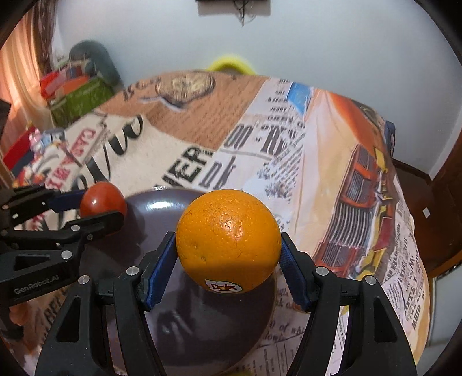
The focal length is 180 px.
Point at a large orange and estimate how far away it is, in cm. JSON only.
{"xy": [228, 237], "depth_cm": 8.6}
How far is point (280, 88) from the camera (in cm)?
32.7
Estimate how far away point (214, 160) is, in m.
0.242
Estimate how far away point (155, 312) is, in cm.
11.8
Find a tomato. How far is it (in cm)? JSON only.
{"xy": [103, 196], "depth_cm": 12.6}
